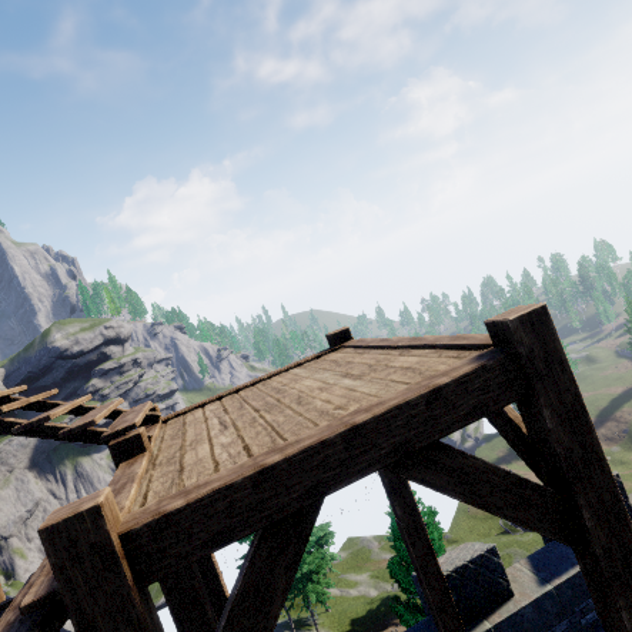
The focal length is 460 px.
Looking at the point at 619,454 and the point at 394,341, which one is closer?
the point at 394,341

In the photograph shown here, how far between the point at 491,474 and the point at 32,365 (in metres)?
88.7

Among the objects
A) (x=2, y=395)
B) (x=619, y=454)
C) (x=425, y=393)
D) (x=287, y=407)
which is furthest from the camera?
(x=619, y=454)

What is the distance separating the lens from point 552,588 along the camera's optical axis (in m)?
8.45

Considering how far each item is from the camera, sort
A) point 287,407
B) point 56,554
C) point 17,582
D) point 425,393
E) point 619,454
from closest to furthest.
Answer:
point 56,554
point 425,393
point 287,407
point 17,582
point 619,454

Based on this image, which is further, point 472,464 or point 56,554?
point 472,464

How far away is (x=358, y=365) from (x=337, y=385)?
0.62m

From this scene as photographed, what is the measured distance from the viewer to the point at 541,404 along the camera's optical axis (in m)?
3.08

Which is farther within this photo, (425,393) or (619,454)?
(619,454)

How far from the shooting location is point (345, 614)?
147 feet

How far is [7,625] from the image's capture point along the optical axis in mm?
2755

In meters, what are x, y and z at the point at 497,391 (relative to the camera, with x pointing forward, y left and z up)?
(3.05, -1.17, -0.49)

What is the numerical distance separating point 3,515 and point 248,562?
81269 mm

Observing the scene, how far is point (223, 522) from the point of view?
2529mm

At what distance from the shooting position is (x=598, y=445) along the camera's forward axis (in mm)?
3168

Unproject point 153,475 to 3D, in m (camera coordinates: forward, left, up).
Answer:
(3.49, 1.26, -1.24)

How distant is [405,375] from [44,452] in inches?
3384

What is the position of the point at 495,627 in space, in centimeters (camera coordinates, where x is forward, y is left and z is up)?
(810, -303, -529)

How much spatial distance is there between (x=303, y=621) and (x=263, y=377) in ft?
156

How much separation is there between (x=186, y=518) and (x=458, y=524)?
224 feet

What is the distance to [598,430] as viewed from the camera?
253ft

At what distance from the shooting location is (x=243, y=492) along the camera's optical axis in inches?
101

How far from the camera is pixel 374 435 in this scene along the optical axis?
2.80 m
